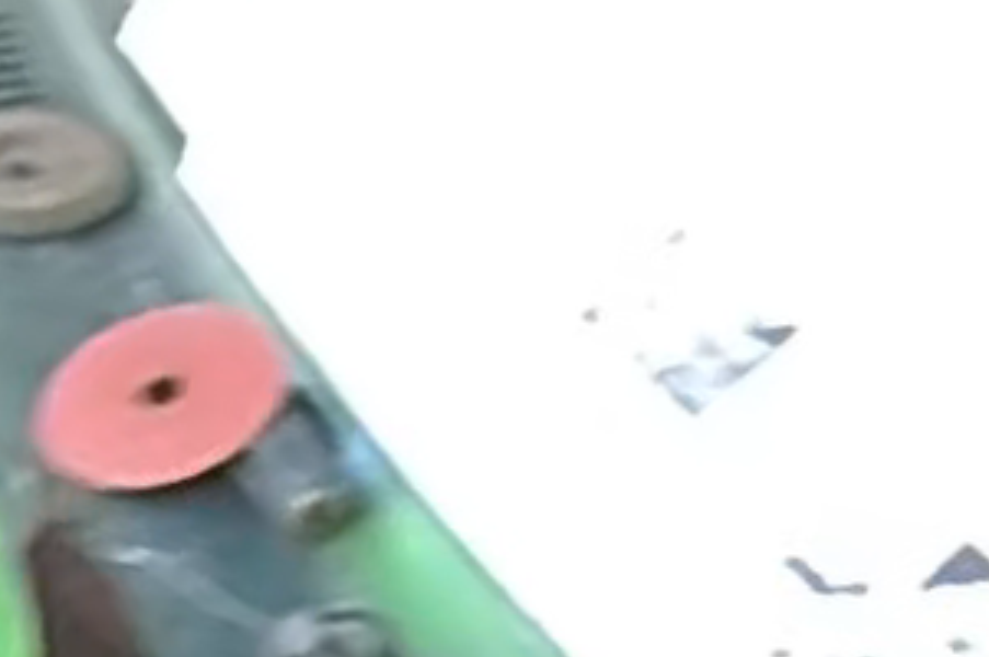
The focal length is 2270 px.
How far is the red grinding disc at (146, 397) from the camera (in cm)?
80.3
